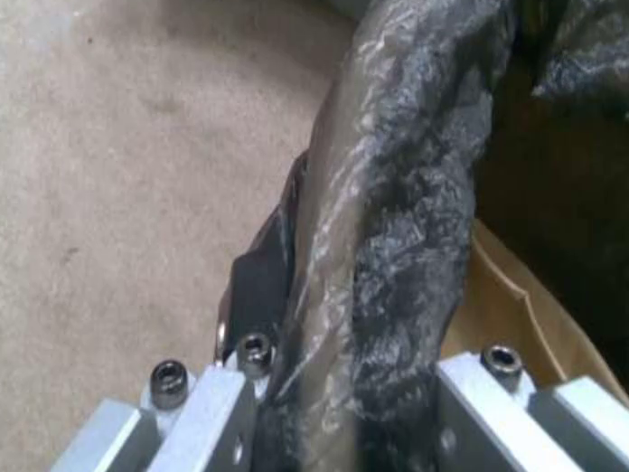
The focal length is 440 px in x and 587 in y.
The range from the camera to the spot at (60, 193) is 47.5 centimetres.
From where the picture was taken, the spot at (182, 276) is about 45.7 centimetres away.
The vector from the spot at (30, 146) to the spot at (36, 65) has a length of 11.6 centimetres.
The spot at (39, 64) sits 55.8 centimetres from the camera.
